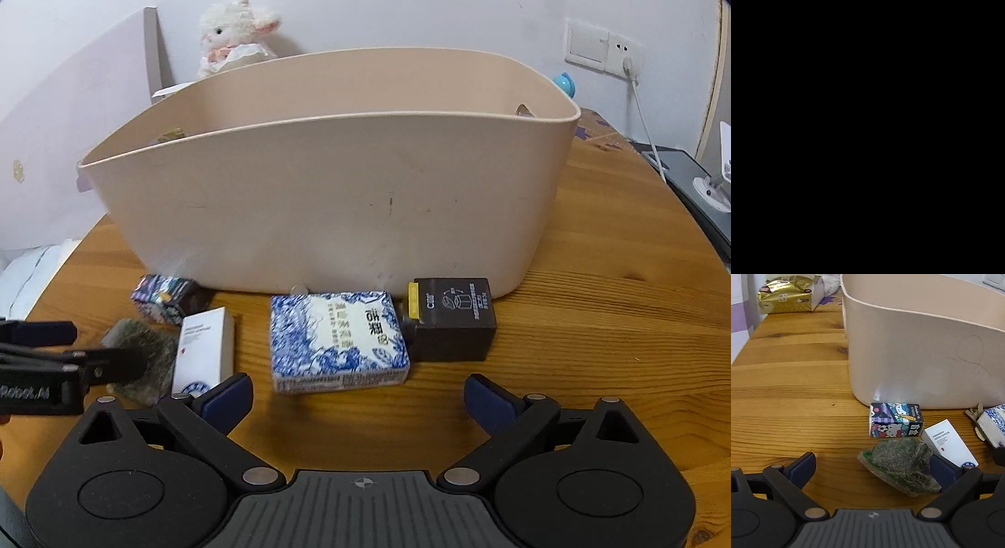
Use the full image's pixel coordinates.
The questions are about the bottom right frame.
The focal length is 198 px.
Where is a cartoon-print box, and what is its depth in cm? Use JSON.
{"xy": [896, 419], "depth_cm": 17.9}
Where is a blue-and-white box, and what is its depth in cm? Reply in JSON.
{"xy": [1000, 425], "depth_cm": 17.3}
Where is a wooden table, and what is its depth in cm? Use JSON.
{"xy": [788, 399], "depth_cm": 21.3}
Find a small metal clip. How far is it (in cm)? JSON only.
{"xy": [976, 416], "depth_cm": 20.6}
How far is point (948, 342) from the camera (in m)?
0.14
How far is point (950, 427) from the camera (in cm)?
18.9
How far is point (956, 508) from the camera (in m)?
0.06
